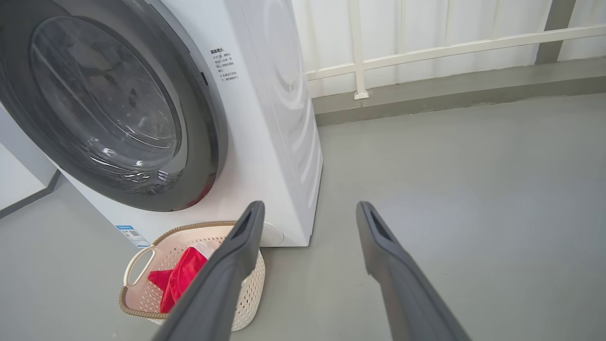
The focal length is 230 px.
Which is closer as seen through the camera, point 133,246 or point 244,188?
point 244,188

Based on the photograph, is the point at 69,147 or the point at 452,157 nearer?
the point at 69,147

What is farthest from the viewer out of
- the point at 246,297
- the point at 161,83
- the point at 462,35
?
the point at 462,35

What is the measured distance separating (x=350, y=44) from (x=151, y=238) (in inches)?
49.57

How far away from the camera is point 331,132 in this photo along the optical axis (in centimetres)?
123.6

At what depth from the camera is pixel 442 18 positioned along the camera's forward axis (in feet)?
3.51

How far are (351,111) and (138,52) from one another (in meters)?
1.04

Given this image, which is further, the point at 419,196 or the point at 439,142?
the point at 439,142

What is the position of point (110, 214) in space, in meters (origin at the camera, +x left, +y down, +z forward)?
(0.584, 0.074, 0.695)

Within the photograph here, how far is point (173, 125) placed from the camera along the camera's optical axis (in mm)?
479

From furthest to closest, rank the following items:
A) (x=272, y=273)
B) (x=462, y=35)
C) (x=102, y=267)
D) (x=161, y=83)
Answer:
(x=462, y=35), (x=102, y=267), (x=272, y=273), (x=161, y=83)

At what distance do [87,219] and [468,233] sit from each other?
5.225 ft

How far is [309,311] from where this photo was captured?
0.54 meters

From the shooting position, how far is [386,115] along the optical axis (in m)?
1.21

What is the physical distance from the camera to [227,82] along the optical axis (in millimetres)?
384

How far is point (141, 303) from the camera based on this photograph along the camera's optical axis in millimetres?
540

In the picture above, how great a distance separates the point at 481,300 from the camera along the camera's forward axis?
18.61 inches

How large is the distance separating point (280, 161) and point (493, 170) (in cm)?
72.9

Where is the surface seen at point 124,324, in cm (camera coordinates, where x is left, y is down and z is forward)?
(48.8, 36.9, 62.0)

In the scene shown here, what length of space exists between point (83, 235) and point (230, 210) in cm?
92.7

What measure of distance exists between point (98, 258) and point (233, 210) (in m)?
0.70

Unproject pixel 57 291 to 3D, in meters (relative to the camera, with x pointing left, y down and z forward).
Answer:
(0.864, 0.360, 0.779)

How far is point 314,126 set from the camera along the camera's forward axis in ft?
2.87
